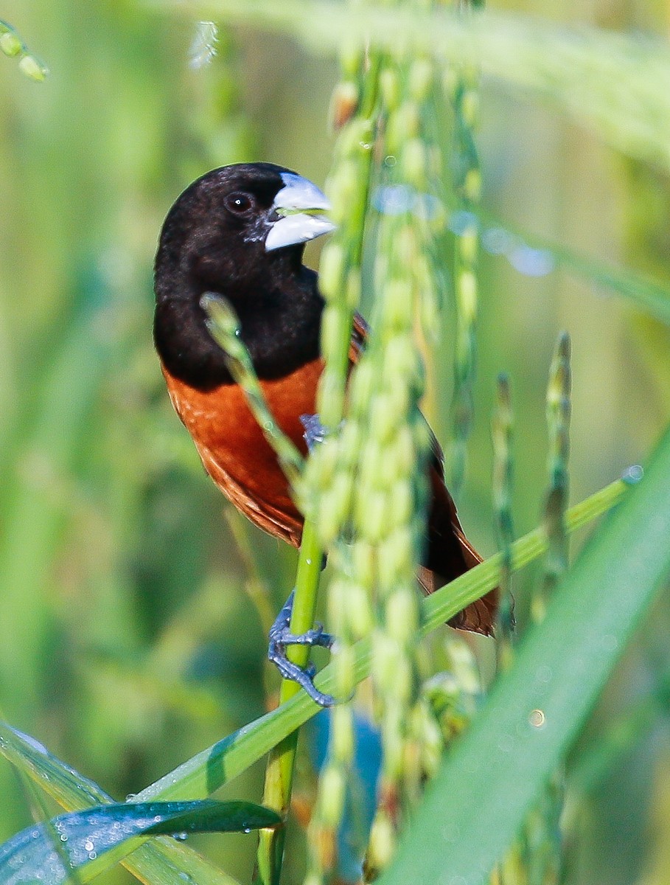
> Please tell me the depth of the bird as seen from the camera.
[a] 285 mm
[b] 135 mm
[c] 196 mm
[a]
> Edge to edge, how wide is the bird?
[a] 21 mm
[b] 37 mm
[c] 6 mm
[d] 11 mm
[b]
